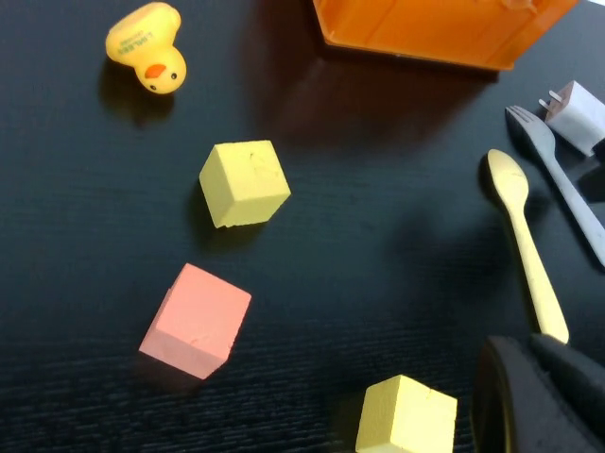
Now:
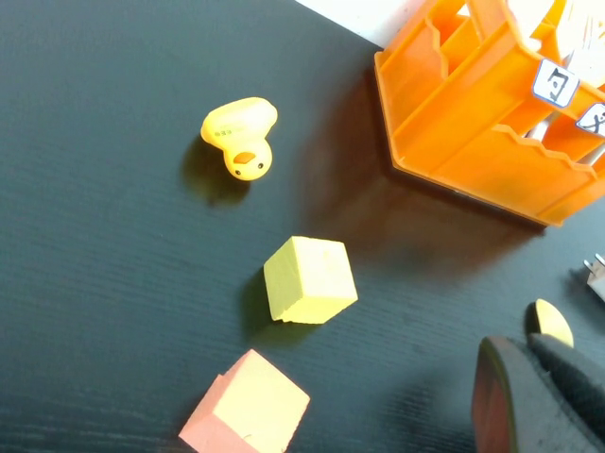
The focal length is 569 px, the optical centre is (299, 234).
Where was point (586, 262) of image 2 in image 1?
[542, 102]
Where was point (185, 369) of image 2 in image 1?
[135, 290]
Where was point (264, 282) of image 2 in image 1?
[202, 193]
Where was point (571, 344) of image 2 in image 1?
[525, 185]
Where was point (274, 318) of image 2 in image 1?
[217, 226]
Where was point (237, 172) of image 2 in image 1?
[152, 87]
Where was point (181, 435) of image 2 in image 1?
[141, 349]
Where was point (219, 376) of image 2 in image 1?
[169, 290]
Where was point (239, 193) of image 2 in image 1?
[166, 107]
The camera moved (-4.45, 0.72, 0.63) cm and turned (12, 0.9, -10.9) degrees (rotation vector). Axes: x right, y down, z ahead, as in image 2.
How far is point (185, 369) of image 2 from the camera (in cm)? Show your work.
Same point in image 1: (135, 290)
Lens distortion: small
Corrected for the turn = (135, 290) rotated by (-12, -0.9, 10.9) degrees = (99, 379)
Disparity in x = 99 - 185 = -86 px
Pixels from centre = 99 - 299 = -200 px
Depth = (focal length · move right - pixels from centre · move ahead) / disparity = (569 · (-4.45) - (-200) · 0.63) / (-86) = (-2532.05 - (-126)) / (-86) = -2406.05 / (-86) = 28.0 cm
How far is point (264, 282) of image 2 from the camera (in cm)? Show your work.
Same point in image 1: (202, 193)
Lens distortion: small
Corrected for the turn = (202, 193) rotated by (-12, -0.9, 10.9) degrees = (191, 293)
Disparity in x = 191 - 264 = -73 px
Pixels from centre = 191 - 299 = -108 px
Depth = (focal length · move right - pixels from centre · move ahead) / disparity = (569 · (-4.45) - (-108) · 0.63) / (-73) = (-2532.05 - (-68.04)) / (-73) = -2464.01 / (-73) = 33.8 cm
